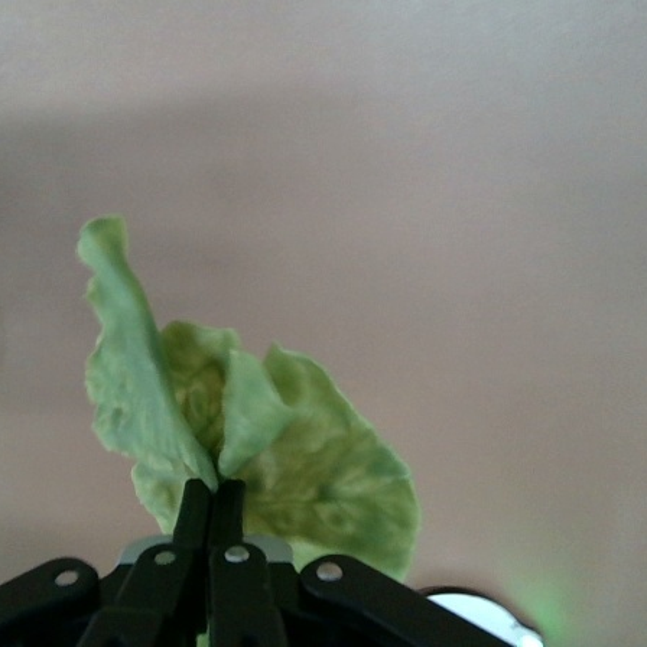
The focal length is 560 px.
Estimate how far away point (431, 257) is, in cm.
46.3
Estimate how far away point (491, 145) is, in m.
0.418
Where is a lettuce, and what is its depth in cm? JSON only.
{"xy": [249, 431], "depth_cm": 14.6}
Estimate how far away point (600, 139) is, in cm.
40.6
